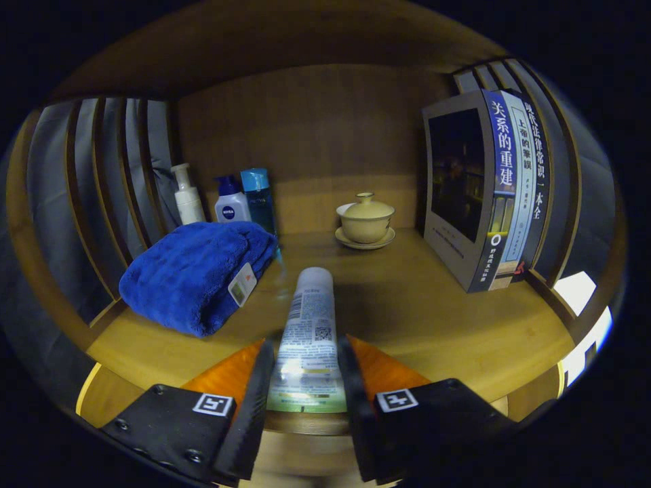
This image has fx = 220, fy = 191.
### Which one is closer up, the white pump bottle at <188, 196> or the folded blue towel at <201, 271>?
The folded blue towel.

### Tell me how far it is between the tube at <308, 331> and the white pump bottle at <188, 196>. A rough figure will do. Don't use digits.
Thirty-three centimetres.

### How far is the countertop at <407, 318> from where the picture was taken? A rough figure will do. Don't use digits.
Twenty centimetres.

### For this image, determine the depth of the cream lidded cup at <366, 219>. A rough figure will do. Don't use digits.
Twenty-nine centimetres.

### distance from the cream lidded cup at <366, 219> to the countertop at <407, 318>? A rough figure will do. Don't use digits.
Sixteen centimetres.

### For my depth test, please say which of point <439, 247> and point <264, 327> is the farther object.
Point <439, 247>.

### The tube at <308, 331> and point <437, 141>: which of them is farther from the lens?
Point <437, 141>.

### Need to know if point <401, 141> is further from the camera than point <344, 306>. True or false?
True.

